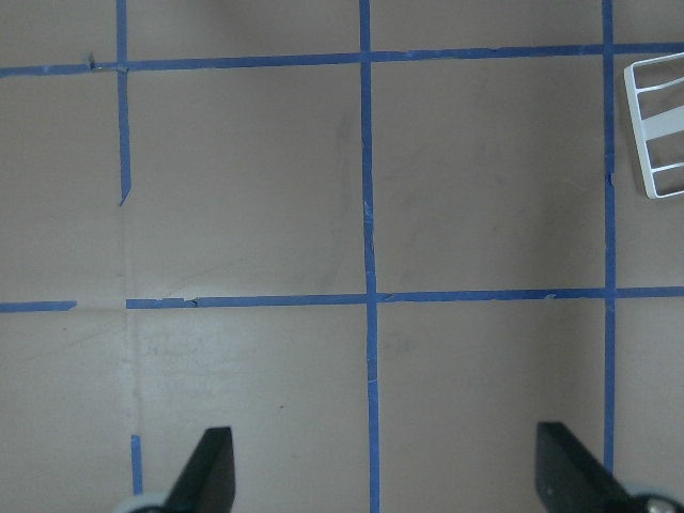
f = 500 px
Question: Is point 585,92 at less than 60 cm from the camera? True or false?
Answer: True.

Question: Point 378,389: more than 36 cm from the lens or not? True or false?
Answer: True.

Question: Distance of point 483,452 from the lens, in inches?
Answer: 19.9 in.

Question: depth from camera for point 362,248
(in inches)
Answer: 19.6 in.

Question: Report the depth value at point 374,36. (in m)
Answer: 0.488 m.

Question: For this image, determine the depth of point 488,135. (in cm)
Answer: 49.0 cm.

